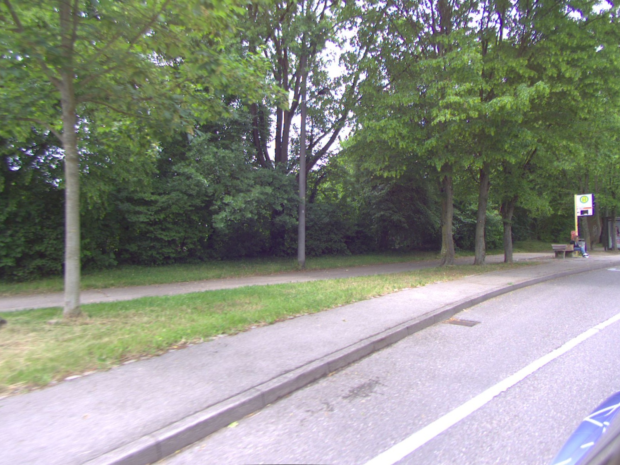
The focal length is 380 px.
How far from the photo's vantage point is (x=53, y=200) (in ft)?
40.6

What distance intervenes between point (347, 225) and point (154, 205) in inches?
508

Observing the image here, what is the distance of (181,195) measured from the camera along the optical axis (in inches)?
566

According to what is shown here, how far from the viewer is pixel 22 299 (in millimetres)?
8788

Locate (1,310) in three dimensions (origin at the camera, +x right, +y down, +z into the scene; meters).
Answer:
(-6.08, 1.48, 7.26)

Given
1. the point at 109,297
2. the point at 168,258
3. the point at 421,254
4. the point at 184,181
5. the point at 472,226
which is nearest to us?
the point at 109,297

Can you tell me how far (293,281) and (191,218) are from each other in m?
6.63

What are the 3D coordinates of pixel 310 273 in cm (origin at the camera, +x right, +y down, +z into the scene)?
(-1, 148, 1438)

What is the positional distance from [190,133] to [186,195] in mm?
10445

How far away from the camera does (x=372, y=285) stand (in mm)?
9757

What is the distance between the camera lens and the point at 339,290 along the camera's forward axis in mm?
8466

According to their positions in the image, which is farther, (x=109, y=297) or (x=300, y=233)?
(x=300, y=233)

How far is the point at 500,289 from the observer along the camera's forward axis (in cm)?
931

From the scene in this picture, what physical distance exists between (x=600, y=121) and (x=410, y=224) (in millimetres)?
10946

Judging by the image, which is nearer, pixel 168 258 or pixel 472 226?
pixel 168 258

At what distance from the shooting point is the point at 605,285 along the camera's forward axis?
10910 millimetres

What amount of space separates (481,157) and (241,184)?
28.3 feet

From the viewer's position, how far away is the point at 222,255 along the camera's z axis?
1757 centimetres

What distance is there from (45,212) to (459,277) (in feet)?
42.0

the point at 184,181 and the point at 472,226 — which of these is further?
the point at 472,226

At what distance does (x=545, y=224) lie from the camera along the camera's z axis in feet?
135

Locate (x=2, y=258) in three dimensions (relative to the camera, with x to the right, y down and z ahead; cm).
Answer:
(-875, 72, 1046)

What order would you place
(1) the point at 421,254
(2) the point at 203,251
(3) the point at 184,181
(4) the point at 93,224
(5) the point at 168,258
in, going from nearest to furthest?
(4) the point at 93,224, (3) the point at 184,181, (5) the point at 168,258, (2) the point at 203,251, (1) the point at 421,254
